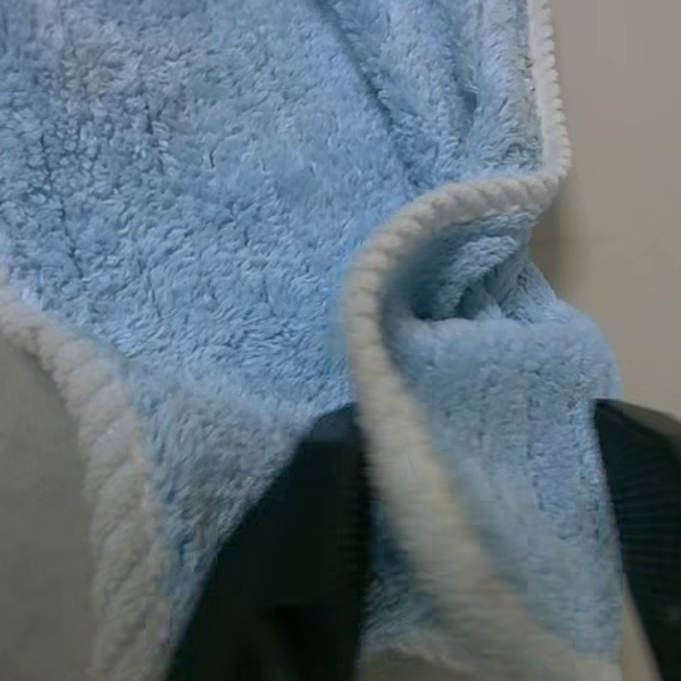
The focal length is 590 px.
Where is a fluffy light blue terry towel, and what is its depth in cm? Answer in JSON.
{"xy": [248, 216], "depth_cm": 10.8}
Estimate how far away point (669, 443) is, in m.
0.076
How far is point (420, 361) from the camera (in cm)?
9.6
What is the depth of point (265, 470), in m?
0.084
